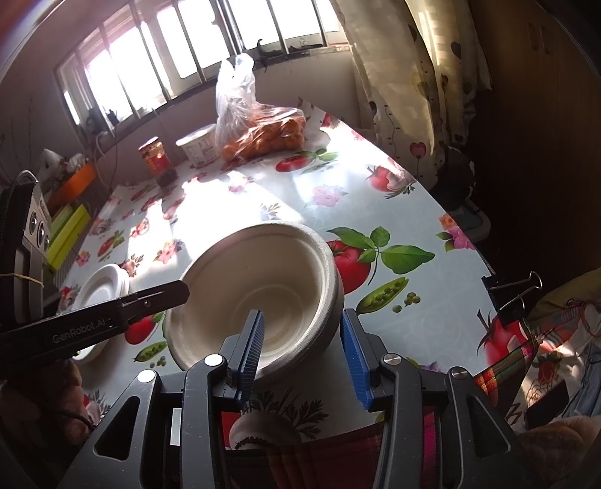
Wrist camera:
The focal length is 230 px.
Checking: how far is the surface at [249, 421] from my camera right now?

Roughly 0.138 metres.

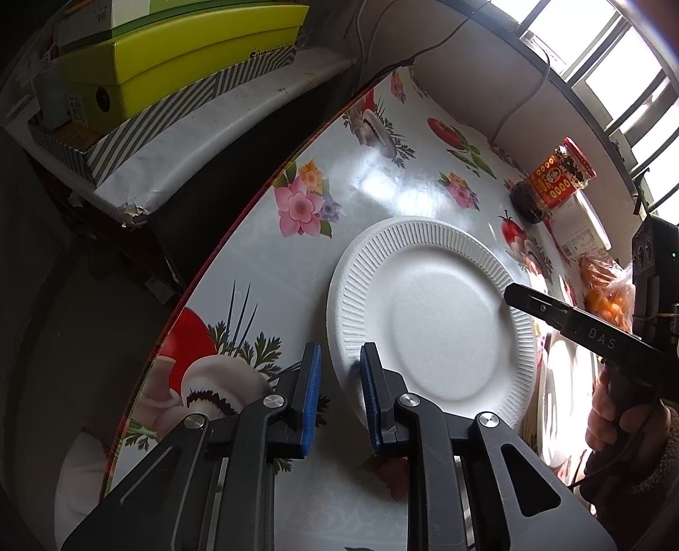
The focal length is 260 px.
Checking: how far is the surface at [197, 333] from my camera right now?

Roughly 0.111 metres.

